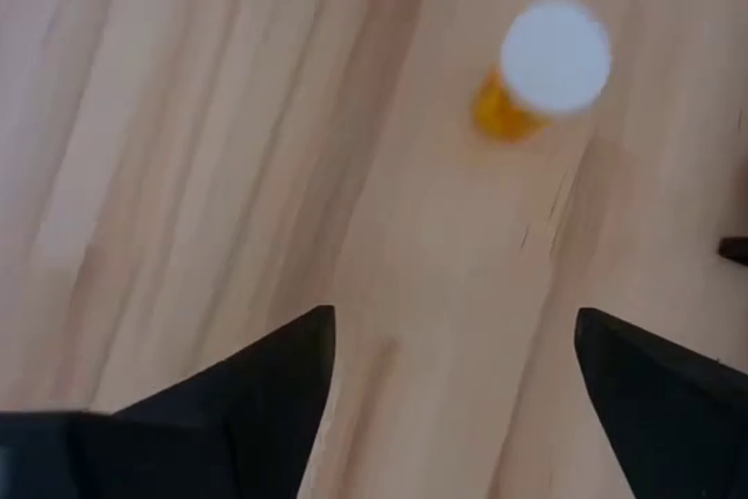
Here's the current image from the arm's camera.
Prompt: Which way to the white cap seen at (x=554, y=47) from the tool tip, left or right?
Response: right

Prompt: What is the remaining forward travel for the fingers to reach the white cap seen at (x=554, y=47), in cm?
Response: 10.2 centimeters

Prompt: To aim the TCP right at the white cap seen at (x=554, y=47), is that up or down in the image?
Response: up

